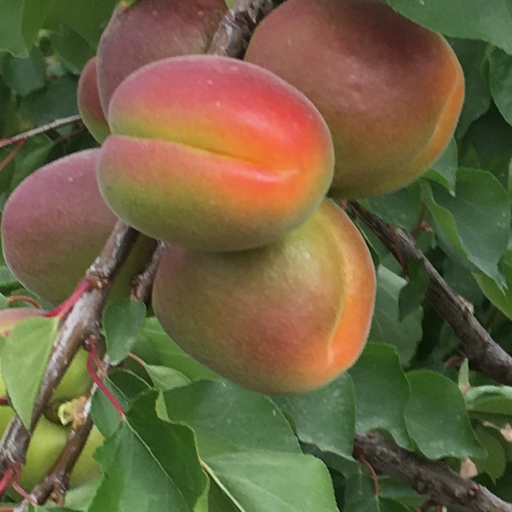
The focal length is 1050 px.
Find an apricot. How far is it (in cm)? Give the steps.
Pixel: (213, 154)
Endpoints: (104, 142), (330, 169)
Apparent span = sqrt((330 - 104)^2 + (169 - 142)^2) = 228 px
Actual span: about 5.1 cm
Distance = focal length * actual span / apparent span = 1050 * 5.1 / 228 = 23.5 cm
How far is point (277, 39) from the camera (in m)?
0.25
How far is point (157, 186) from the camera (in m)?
0.23
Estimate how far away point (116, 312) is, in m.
0.26
